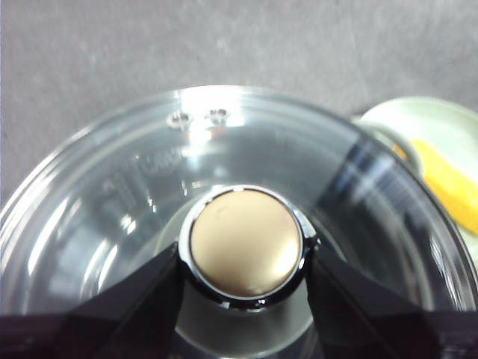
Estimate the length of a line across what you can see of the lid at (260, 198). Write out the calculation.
Actual span ≈ 23.6 cm
Edge pixels: (9, 201), (431, 196)
Apparent span = √((431 - 9)² + (201 - 196)²) = 422 px
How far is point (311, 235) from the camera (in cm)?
11.7
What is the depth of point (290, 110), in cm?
22.7
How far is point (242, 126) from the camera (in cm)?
22.5
